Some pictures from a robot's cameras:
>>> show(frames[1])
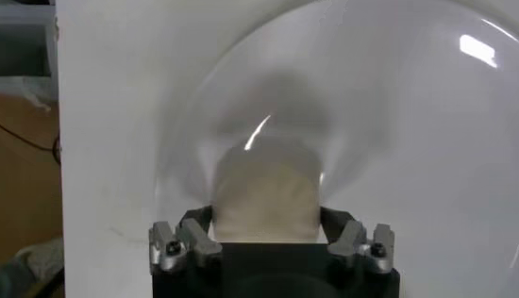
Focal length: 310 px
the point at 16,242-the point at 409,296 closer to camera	The point at 409,296
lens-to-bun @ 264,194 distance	228 mm
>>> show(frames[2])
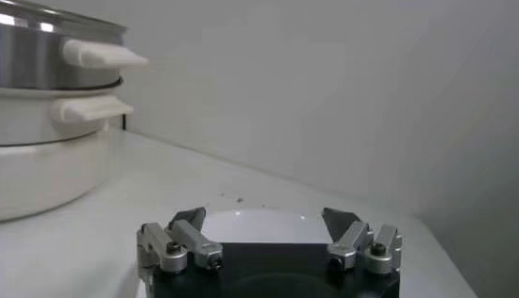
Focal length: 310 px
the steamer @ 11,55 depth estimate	259 mm
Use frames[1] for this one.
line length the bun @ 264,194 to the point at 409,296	149 mm
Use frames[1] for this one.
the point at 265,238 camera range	226 mm
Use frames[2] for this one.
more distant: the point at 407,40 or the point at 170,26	The point at 170,26
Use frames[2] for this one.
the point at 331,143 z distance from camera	595 mm
